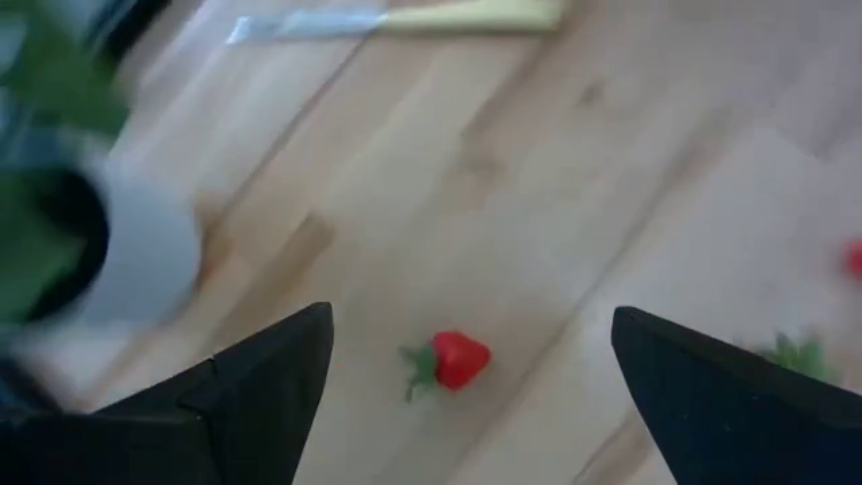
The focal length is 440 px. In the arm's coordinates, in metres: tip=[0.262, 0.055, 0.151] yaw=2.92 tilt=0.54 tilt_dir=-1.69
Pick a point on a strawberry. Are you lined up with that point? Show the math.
Strawberry: at (453, 357)
Spot straight below the gripper: (469, 327)
Offset right in the picture ≈ -0.009 m
Offset up in the picture ≈ -0.015 m
Picture right, in the arm's axes = (cos(yaw), sin(yaw)) = (cos(2.92), sin(2.92)) = (-0.976, 0.220)
Picture up, in the arm's axes = (-sin(yaw), cos(yaw)) = (-0.220, -0.976)
Move = offset right · picture right + offset up · picture up = -0.009 · (-0.976, 0.220) + (-0.015) · (-0.220, -0.976) = (0.012, 0.013) m
Goal = tip + move = (0.262, 0.055) + (0.012, 0.013) = (0.274, 0.068) m
Length of the move = √(0.012² + 0.013²) = 0.018 m
Lined up (within 0.02 m)? 0.018 < 0.02, so yes
